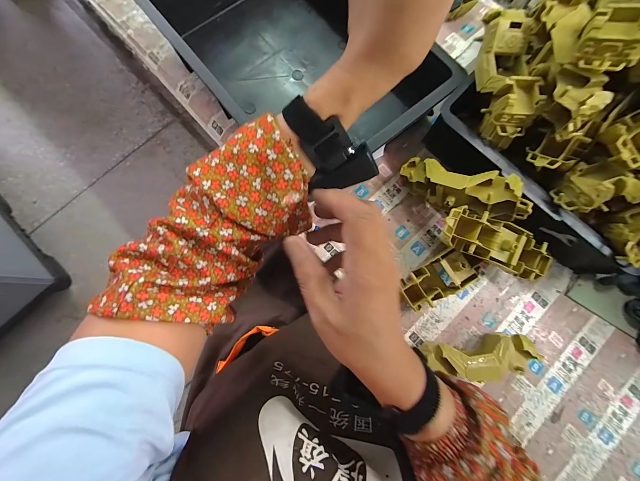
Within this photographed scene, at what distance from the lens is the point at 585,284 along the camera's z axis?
1.419 feet

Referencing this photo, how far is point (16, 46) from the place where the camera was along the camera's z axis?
137.6 cm

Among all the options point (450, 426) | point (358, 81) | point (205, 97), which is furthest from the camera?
point (205, 97)

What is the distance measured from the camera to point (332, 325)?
0.672 ft

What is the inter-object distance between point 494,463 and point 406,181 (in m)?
0.350

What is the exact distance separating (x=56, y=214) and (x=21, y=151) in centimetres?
35.2

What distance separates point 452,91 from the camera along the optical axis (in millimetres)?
396

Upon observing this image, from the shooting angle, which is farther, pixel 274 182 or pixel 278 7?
pixel 278 7

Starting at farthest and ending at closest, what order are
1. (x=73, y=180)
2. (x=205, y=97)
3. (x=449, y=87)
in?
1. (x=73, y=180)
2. (x=205, y=97)
3. (x=449, y=87)

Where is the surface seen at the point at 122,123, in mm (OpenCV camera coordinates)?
(-885, -523, 1263)

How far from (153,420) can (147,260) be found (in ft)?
0.383

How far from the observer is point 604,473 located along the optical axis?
395 mm

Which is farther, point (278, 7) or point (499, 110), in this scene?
point (278, 7)

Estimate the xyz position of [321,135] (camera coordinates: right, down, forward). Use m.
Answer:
(0.001, -0.081, 0.217)

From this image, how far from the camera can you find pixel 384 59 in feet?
0.635

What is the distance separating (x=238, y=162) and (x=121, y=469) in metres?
0.209

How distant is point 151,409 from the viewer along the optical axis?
0.188m

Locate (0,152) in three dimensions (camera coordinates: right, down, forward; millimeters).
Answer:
(-1405, -387, 1239)

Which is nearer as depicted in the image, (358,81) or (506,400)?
(358,81)

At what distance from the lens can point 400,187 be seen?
475 mm

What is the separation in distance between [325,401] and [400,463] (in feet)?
0.362

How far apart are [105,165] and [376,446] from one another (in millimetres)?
1489

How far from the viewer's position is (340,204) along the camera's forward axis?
0.684ft
